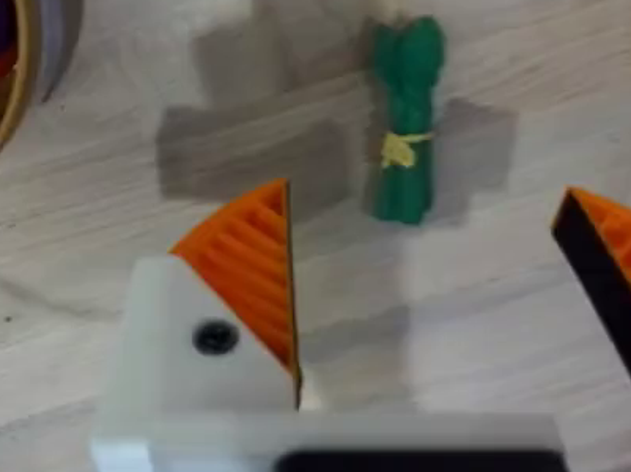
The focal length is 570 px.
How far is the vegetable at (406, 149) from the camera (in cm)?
27.2
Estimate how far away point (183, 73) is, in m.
0.28
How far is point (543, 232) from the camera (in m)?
0.32
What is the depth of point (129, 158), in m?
0.29
